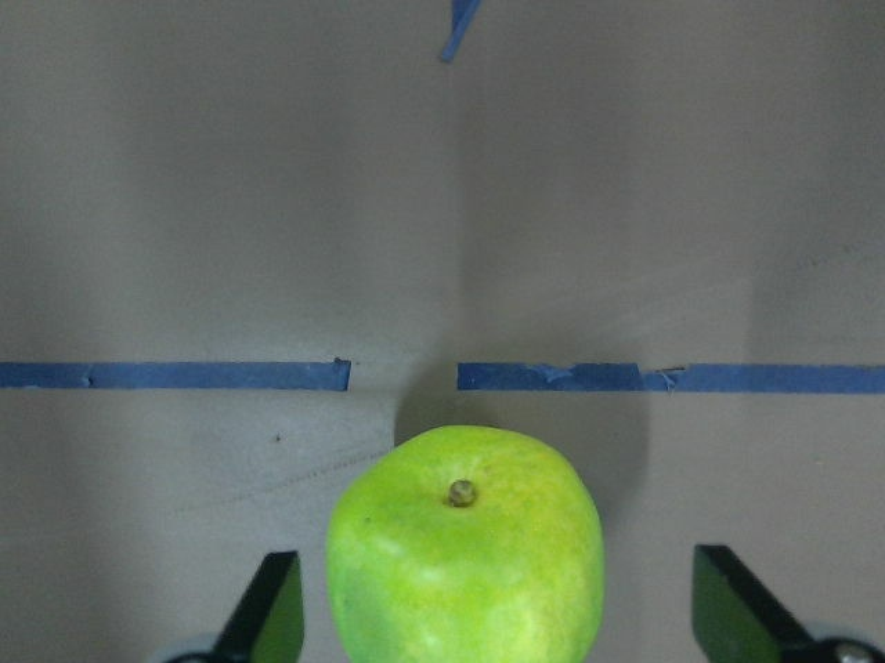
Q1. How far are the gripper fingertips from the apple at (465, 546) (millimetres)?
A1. About 8 mm

